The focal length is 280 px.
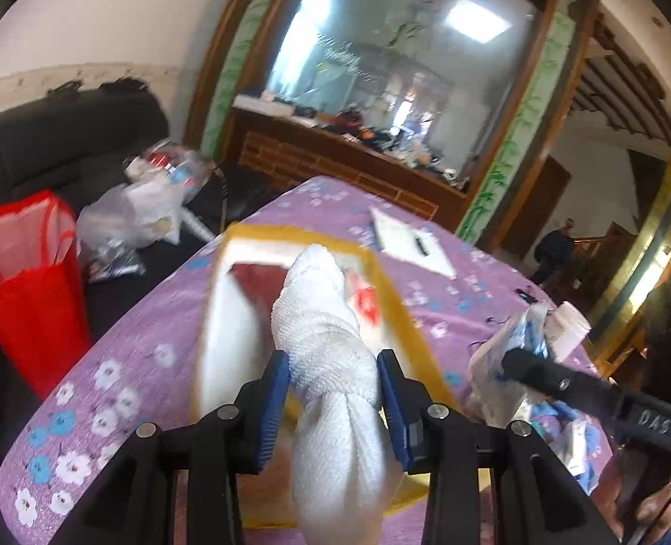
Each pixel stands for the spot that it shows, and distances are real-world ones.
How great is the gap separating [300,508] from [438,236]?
0.72m

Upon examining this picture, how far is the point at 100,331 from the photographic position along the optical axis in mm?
462

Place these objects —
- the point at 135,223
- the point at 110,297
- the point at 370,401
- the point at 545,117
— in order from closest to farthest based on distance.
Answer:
the point at 370,401 → the point at 110,297 → the point at 135,223 → the point at 545,117

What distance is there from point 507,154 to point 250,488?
64.34 inches

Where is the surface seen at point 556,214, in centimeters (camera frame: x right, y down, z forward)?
(396.5, -107.4, 385.9)

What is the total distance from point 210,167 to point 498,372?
4.066 feet

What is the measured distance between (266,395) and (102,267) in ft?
2.47

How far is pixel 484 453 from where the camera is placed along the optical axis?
2.38 inches

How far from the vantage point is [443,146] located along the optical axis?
1.27 m

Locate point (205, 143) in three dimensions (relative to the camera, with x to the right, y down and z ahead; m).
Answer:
(-0.755, -0.762, 1.412)

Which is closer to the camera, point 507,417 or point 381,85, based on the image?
point 507,417

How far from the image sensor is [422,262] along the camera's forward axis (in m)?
0.54

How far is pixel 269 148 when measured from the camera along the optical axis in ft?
4.07

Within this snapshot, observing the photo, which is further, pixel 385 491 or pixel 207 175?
pixel 207 175

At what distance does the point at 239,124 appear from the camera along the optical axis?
1.22 metres

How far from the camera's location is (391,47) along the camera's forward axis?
3.454 feet

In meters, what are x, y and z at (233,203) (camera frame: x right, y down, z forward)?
(-0.409, -0.280, 1.071)

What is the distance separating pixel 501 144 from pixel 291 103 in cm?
108.1

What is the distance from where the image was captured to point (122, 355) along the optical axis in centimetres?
16.6

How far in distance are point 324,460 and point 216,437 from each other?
3.5 centimetres

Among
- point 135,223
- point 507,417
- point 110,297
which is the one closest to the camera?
point 507,417

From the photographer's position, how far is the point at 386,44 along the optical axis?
105.2 centimetres

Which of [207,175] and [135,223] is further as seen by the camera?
[207,175]
